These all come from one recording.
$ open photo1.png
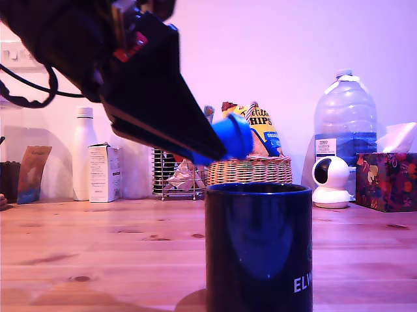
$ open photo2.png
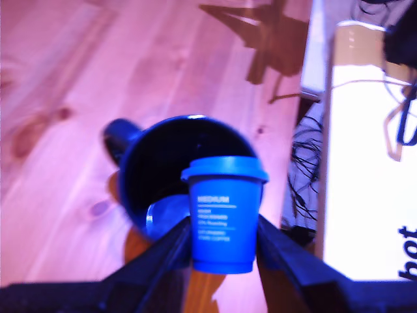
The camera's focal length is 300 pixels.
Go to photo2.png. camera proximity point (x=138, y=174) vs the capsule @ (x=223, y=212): The capsule @ (x=223, y=212)
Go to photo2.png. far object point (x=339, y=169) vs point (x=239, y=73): Point (x=239, y=73)
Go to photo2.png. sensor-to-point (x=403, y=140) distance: 299 millimeters
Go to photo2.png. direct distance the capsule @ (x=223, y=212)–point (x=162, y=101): 217 millimeters
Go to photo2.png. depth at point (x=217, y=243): 104 millimeters
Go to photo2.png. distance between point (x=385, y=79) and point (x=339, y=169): 139 millimeters
